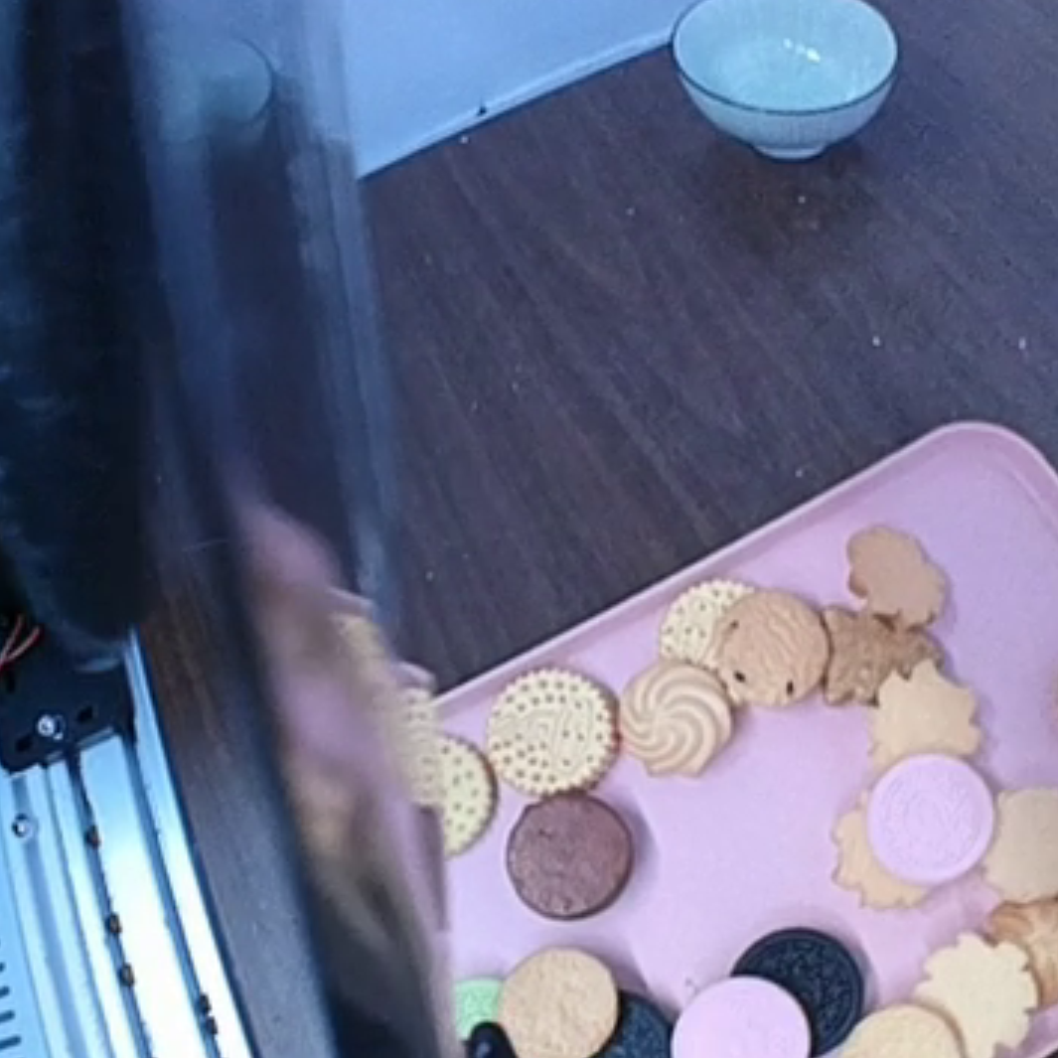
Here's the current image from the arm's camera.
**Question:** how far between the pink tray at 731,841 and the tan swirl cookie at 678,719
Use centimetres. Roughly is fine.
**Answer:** 5 cm

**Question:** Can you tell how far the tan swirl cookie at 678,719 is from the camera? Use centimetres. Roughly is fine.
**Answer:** 34 cm

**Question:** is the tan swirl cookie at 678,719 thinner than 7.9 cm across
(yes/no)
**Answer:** yes

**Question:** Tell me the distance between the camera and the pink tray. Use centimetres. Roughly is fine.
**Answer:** 33 cm

